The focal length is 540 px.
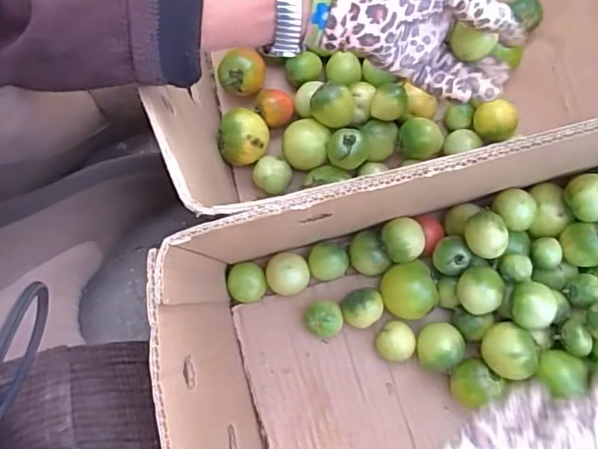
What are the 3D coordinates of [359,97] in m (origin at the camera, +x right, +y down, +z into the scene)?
(0.056, -0.118, 0.493)

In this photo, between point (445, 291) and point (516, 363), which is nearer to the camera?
point (516, 363)

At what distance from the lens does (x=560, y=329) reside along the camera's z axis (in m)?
0.454

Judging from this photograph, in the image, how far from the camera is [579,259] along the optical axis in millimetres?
454

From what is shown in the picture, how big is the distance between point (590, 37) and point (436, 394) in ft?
1.274

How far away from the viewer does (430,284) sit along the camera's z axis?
0.466 metres

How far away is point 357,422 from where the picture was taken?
49.1cm

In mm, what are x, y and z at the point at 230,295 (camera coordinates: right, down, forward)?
(-61, 63, 493)

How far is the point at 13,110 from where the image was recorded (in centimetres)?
43.7

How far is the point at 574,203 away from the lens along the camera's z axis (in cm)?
45.0

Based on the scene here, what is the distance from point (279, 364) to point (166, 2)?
1.075 feet

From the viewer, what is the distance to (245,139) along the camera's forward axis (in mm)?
479

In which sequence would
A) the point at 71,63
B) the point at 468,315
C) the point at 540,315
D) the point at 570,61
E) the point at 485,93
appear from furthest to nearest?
the point at 570,61 > the point at 468,315 > the point at 540,315 > the point at 485,93 > the point at 71,63

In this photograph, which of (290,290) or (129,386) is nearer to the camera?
(129,386)

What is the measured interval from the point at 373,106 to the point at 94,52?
25.4cm

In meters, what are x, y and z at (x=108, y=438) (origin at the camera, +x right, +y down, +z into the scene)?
(-0.132, 0.148, 0.389)

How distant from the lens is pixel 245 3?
30.5 cm

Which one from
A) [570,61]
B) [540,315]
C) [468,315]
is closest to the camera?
[540,315]

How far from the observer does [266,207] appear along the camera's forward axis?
31.0cm

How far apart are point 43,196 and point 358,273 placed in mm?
277

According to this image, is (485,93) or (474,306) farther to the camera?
(474,306)

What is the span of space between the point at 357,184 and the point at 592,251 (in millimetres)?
258

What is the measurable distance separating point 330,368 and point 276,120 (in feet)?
0.765
